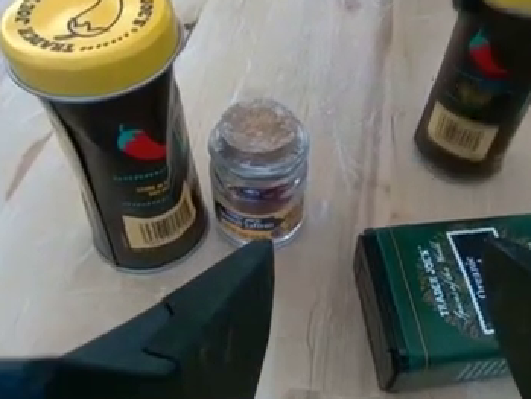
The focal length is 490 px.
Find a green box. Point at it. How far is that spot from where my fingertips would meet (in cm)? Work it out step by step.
Where the fingertips would meet: at (382, 265), depth ≈ 10.9 cm
Green box: at (416, 259), depth ≈ 18.6 cm
Forward = object depth − fingertip depth = 18.6 − 10.9 = 7.7 cm
Right of the fingertips ≈ 2.0 cm
Down from the fingertips ≈ 1.1 cm
Straight-line distance = √(forward² + right² + down²) = √(7.7² + 2.0² + 1.1²) = 8.0 cm
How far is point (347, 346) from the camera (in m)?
0.194
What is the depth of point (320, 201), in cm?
24.0
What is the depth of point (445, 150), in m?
0.241
